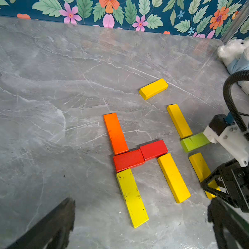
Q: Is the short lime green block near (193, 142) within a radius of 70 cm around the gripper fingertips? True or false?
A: True
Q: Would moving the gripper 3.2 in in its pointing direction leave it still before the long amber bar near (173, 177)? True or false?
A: True
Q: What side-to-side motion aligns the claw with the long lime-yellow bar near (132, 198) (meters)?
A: 0.023 m to the left
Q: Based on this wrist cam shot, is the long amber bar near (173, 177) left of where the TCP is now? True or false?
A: False
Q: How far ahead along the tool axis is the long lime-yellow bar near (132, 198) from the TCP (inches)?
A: Roughly 4.1 in
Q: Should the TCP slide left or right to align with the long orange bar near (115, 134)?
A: Left
